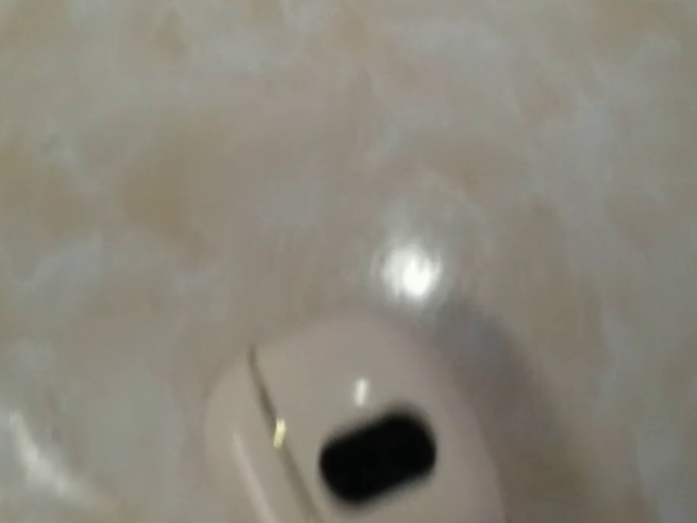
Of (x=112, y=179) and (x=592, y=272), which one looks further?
(x=112, y=179)

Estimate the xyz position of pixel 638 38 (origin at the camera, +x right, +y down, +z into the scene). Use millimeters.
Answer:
(60, -47, 154)

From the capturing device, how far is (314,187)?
157mm

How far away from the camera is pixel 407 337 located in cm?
13.3

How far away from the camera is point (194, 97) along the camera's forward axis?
16.6 cm

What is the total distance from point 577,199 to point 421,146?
3.3 centimetres

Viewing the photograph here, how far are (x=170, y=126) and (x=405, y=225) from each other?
5.6 cm

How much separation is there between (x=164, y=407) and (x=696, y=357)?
10.3cm

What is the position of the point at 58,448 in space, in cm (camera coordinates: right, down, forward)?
(-6.0, 3.8, 15.3)

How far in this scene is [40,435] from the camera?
6.06 inches

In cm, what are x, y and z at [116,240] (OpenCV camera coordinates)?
(-4.9, -0.4, 16.1)

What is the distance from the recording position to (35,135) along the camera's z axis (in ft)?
0.561

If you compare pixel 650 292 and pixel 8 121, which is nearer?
pixel 650 292

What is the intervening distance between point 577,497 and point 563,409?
1.6cm

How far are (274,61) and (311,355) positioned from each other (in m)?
0.070

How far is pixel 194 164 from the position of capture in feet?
0.534

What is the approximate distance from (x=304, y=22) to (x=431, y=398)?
0.292 ft

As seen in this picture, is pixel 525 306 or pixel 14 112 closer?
pixel 525 306

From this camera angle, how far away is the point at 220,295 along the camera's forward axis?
0.155 meters

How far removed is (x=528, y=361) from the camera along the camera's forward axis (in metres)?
0.143

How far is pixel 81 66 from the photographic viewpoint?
17.3 cm
